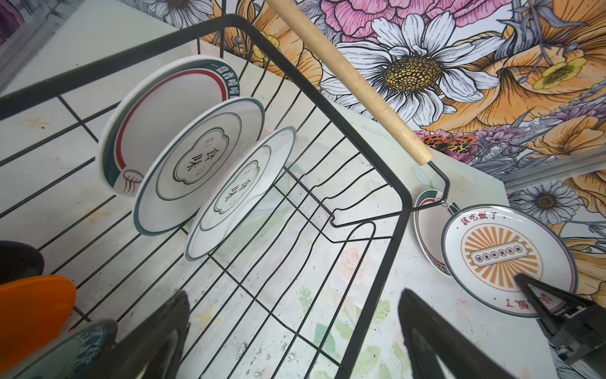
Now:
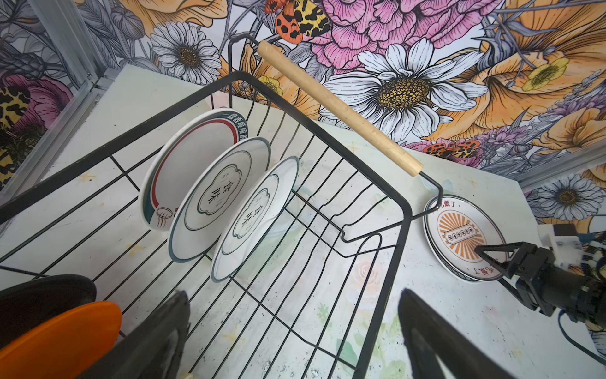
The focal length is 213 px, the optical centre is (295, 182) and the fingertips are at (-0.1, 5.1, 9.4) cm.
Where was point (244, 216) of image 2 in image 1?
[229, 190]
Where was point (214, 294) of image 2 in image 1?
[189, 271]
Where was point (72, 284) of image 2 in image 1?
[11, 254]
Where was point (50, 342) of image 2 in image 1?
out of view
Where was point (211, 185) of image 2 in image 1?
[191, 149]
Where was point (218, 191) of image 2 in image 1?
[199, 158]
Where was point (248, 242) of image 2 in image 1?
[231, 218]
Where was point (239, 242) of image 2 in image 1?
[220, 217]
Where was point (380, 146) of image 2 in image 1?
[390, 126]
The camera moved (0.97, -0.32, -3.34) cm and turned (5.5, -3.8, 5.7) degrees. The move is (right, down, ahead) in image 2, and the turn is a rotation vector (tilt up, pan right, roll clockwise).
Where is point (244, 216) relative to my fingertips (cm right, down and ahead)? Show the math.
Same point in image 1: (229, 190)
Lens distortion: small
Without the rotation = (229, 190) rotated by (-5.5, 3.8, -5.7) degrees = (246, 216)
Disparity in x = 246 - 244 = 2 px, too small to triangulate
Depth ≈ 26.3 cm
Right of the camera ≈ -6.2 cm
Down from the camera ≈ 3.9 cm
Offset = (right, down, depth) - fingertips = (-6.2, 3.9, 26.3) - (-0.1, 5.1, 9.4) = (-6.1, -1.2, 16.9) cm
If I closed now, would that point be between the fingertips? no
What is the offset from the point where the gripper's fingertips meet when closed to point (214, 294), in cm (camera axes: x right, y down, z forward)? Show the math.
Same point in image 1: (189, 271)
Lens distortion: small
Without the rotation = (189, 271) rotated by (-5.5, 3.8, -5.7) degrees = (212, 303)
Disparity in y = 303 - 294 = 9 px, too small to triangulate
Depth ≈ 31.0 cm
Right of the camera ≈ -11.8 cm
Down from the camera ≈ 15.2 cm
Offset = (right, down, depth) - fingertips = (-11.8, 15.2, 31.0) - (-0.1, 5.1, 9.4) = (-11.7, 10.1, 21.6) cm
If I closed now, would that point be between the fingertips? no
